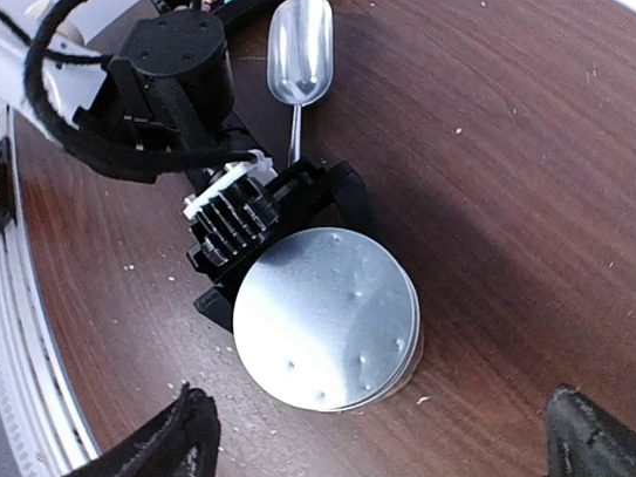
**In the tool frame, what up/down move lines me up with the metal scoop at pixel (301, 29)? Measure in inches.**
Move the gripper 3.8 in up.

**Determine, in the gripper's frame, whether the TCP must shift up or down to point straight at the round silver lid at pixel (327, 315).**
The gripper should go down.

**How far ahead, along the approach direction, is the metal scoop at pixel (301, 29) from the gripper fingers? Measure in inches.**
Roughly 12.0 in ahead of the tips.

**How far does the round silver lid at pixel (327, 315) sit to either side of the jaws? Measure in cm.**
About 2.2 cm left, I think.

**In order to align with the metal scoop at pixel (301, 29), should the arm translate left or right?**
Left.

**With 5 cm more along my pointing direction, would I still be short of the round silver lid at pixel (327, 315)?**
Yes

